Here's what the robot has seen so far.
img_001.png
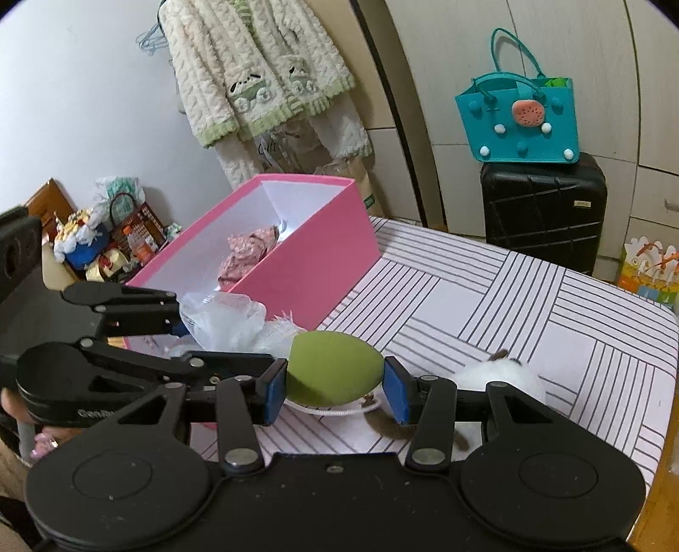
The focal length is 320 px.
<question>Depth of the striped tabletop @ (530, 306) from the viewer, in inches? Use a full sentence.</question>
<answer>From the viewpoint of this photo, the striped tabletop @ (530, 306) is 10.3 inches away.</answer>
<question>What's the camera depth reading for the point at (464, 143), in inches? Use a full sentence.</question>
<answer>The point at (464, 143) sits 33.0 inches from the camera.</answer>
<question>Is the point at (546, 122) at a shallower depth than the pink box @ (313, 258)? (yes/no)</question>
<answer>No</answer>
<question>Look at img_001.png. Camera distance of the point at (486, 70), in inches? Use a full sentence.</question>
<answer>From the lens, the point at (486, 70) is about 24.4 inches away.</answer>
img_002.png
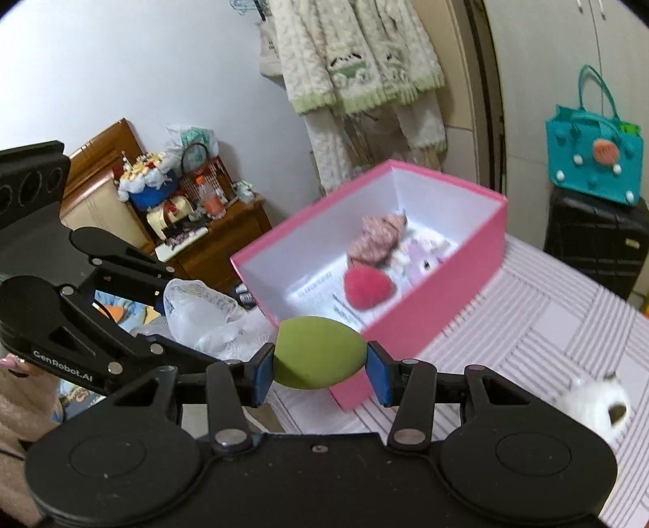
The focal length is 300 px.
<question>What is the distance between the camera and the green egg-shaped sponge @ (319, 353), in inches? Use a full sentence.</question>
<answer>The distance between the lens and the green egg-shaped sponge @ (319, 353) is 5.7 inches.</answer>
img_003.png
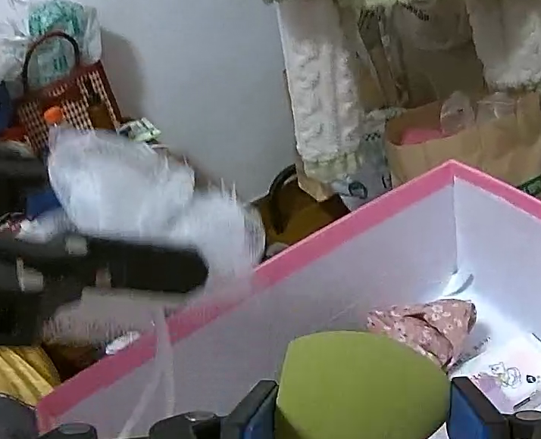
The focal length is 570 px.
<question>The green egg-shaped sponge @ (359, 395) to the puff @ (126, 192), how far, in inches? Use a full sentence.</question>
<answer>The green egg-shaped sponge @ (359, 395) and the puff @ (126, 192) sit about 3.7 inches from each other.</answer>
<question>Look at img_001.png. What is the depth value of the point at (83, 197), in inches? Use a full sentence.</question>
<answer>The camera sees the point at (83, 197) at a depth of 38.4 inches.</answer>
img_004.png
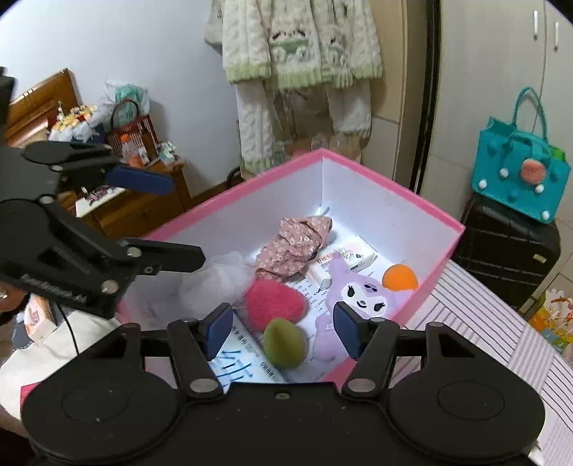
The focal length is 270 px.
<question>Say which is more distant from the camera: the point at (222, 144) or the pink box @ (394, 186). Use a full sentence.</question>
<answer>Of the point at (222, 144) and the pink box @ (394, 186), the one sitting further away is the point at (222, 144).</answer>
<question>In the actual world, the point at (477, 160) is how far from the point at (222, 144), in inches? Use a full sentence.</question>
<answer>The direct distance between the point at (477, 160) and the point at (222, 144) works out to 48.3 inches.</answer>
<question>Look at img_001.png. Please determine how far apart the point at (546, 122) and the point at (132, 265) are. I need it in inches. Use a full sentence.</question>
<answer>The point at (546, 122) and the point at (132, 265) sit about 53.6 inches from each other.</answer>
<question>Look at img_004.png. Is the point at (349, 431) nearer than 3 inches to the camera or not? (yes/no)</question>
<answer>Yes</answer>
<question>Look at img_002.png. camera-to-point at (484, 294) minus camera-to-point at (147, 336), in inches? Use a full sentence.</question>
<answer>The depth of the point at (484, 294) exceeds that of the point at (147, 336) by 8.1 inches.</answer>
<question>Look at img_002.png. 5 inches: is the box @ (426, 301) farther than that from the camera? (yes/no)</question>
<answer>Yes</answer>
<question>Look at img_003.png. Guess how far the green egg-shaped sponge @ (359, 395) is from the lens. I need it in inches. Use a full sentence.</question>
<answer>The depth of the green egg-shaped sponge @ (359, 395) is 5.4 inches.</answer>
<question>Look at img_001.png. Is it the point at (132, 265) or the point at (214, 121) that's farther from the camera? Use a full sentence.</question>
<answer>Of the point at (132, 265) and the point at (214, 121), the one sitting further away is the point at (132, 265).</answer>
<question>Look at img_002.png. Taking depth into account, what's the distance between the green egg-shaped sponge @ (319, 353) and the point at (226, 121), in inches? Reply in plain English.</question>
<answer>Straight-line distance, the green egg-shaped sponge @ (319, 353) to the point at (226, 121): 53.9 inches.</answer>
